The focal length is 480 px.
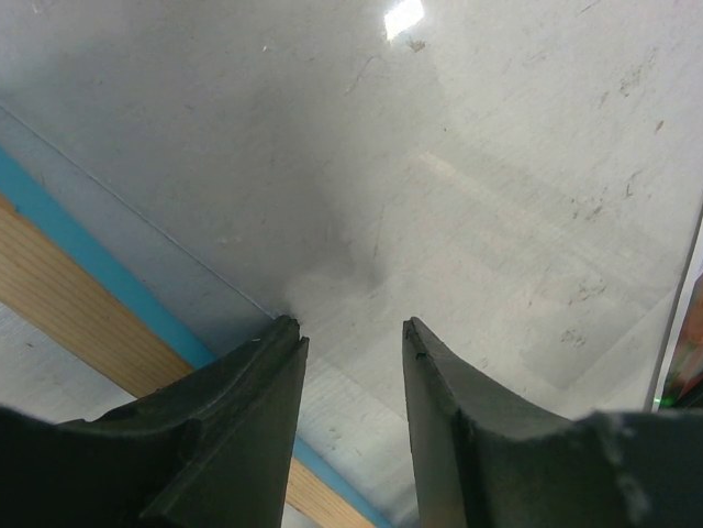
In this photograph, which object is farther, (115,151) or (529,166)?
(529,166)

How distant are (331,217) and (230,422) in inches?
2.86

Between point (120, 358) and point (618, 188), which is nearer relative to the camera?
point (120, 358)

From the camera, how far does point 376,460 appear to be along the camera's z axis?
0.223m

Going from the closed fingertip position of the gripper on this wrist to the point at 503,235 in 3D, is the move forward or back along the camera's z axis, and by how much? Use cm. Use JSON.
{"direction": "forward", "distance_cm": 3.3}

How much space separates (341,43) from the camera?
113 millimetres

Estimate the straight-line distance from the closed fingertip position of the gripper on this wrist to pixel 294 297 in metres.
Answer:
0.018

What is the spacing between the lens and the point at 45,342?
11.7 cm

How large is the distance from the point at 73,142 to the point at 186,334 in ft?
0.194

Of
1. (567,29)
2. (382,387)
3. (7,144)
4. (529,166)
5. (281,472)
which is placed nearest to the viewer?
(7,144)

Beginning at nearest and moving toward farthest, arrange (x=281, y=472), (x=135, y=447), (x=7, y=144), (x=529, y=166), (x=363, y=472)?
(x=135, y=447) < (x=7, y=144) < (x=281, y=472) < (x=529, y=166) < (x=363, y=472)

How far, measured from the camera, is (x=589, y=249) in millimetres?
218

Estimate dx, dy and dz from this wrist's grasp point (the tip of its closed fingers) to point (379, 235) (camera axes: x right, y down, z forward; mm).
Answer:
(10, -28, 2)

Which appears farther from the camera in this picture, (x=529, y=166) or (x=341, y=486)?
(x=341, y=486)

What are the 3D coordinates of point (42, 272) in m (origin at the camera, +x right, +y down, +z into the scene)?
(-0.070, 0.002, 0.108)

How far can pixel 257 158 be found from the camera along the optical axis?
0.389ft

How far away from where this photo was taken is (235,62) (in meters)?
0.105

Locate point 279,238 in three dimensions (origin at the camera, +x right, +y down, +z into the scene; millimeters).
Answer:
(-20, -7, 134)

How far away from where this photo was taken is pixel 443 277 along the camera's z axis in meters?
0.177

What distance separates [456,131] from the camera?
144 millimetres

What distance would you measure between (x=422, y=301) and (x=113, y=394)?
0.347ft

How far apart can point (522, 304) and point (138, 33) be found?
18.1 centimetres

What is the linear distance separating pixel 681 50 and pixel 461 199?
0.107m

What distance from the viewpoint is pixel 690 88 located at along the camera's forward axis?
0.191 metres

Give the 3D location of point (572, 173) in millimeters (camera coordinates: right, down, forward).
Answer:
(86, -35, 182)

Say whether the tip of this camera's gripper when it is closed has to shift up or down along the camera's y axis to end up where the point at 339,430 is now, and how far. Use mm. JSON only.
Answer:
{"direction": "down", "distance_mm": 50}
